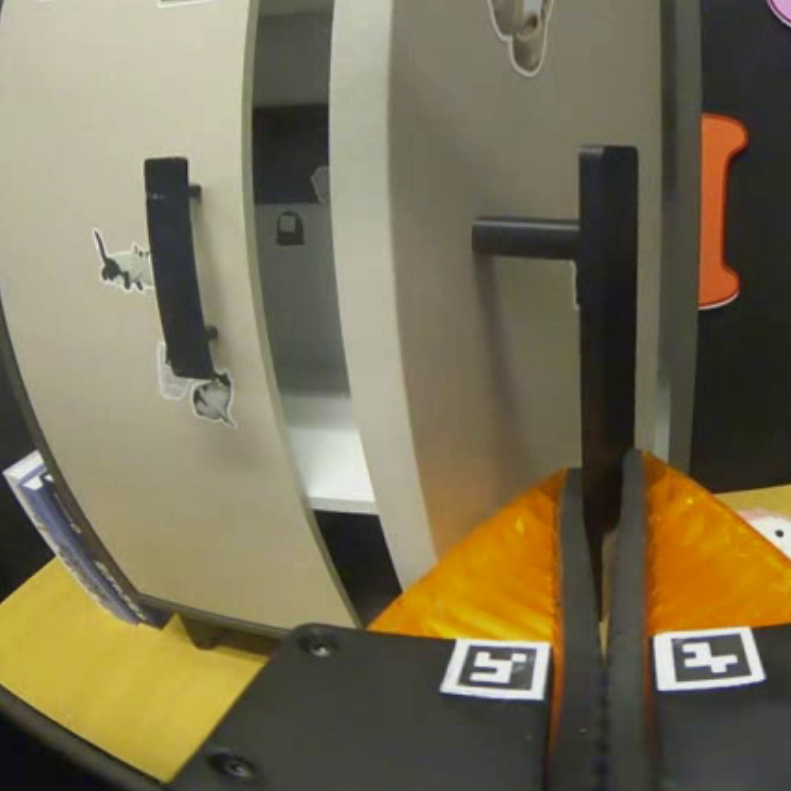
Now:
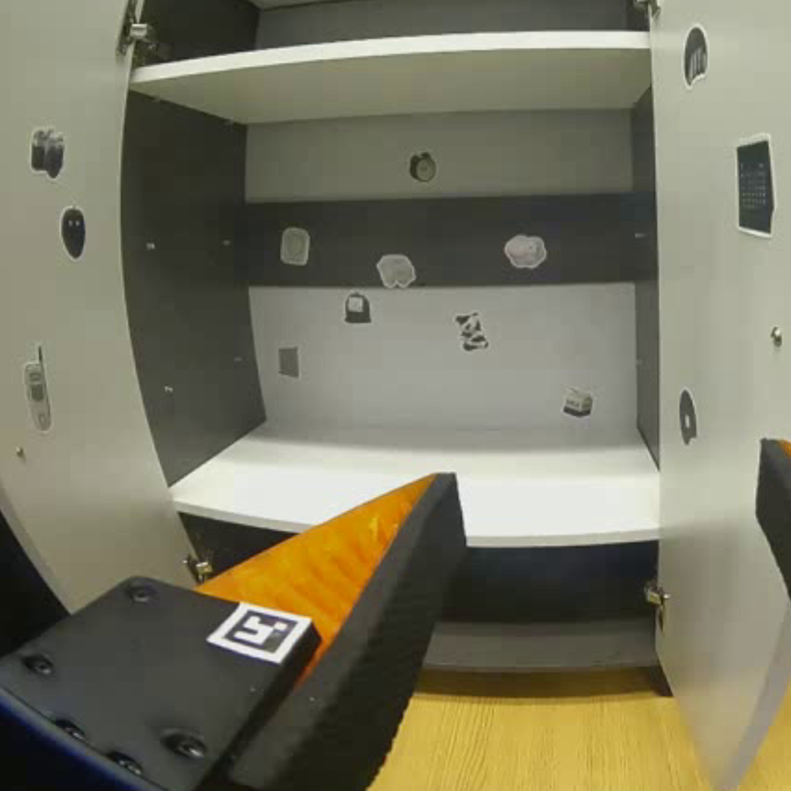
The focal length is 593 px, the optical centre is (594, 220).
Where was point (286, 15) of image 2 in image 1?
out of view
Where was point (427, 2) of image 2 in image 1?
out of view
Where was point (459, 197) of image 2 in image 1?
hidden
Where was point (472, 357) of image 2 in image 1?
hidden
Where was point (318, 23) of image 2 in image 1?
out of view
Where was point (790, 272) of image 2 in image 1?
moved
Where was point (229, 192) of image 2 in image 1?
hidden
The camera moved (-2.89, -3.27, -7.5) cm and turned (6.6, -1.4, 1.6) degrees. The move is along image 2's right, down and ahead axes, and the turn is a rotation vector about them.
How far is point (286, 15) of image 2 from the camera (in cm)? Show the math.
In image 1: out of view, so can't triangulate
Depth ≈ 60.7 cm
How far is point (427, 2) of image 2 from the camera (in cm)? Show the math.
In image 1: out of view, so can't triangulate
Depth ≈ 63.8 cm
